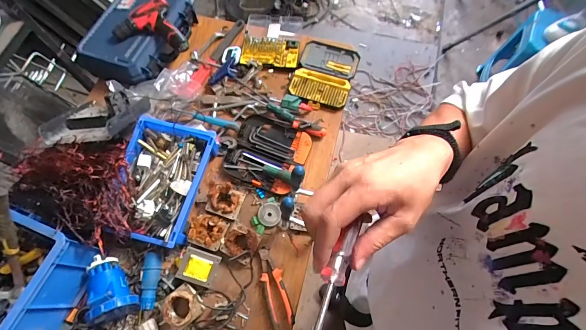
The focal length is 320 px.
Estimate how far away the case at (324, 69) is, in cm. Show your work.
Endpoints: (335, 43), (316, 102)
Real size: about 20.2 cm
Apparent size = sqrt((335 - 316)^2 + (102 - 43)^2) = 62 px
Depth = focal length * real size / apparent size = 320 * 20.2 / 62 = 104.3 cm
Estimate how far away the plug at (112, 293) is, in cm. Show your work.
Endpoints: (99, 254), (99, 324)
Real size: about 16.1 cm
Apparent size = 324 - 254 = 70 px
Depth = focal length * real size / apparent size = 320 * 16.1 / 70 = 73.6 cm
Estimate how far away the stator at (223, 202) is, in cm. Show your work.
Endpoints: (207, 193), (242, 205)
Real size: about 9.8 cm
Apparent size = sqrt((242 - 207)^2 + (205 - 193)^2) = 37 px
Depth = focal length * real size / apparent size = 320 * 9.8 / 37 = 84.8 cm
